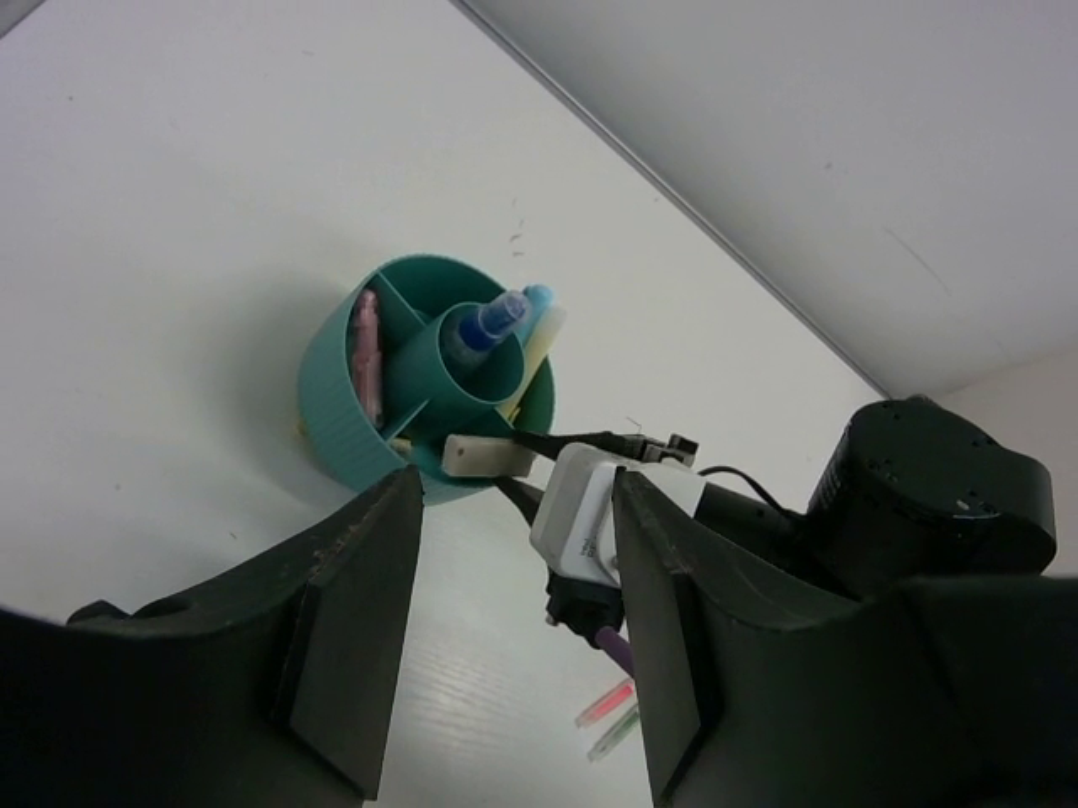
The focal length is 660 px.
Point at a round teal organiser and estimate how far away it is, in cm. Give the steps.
Location: (432, 404)
Endpoints: (306, 356), (511, 394)
Span in the image = √((511 - 306)² + (394 - 356)²) = 208 px
True span ≈ 12.2 cm
Depth = focal length × true span / span in the image = 660 × 12.2 / 208 = 38.7 cm
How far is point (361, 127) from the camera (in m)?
0.526
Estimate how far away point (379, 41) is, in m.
0.569
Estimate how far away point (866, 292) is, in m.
0.956
